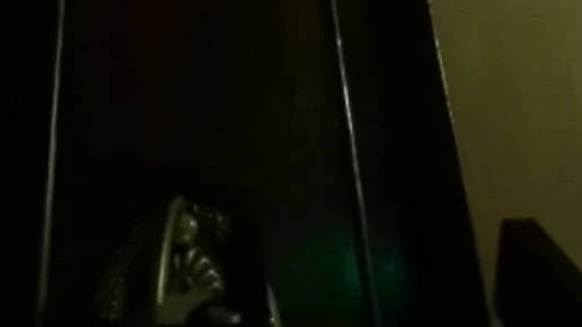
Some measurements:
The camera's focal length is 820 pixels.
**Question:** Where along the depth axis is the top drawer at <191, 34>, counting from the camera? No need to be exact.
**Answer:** That's 32 centimetres.

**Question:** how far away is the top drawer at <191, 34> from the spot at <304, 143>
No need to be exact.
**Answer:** Just about 7 centimetres.

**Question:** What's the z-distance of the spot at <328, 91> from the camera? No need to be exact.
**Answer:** Depth: 31 centimetres.

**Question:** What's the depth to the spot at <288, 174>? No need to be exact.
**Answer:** I'd estimate 30 centimetres.

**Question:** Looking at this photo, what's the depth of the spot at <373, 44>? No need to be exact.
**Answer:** The depth is 32 centimetres.

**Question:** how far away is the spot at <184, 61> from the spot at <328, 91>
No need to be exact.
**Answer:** Estimated: 6 centimetres.

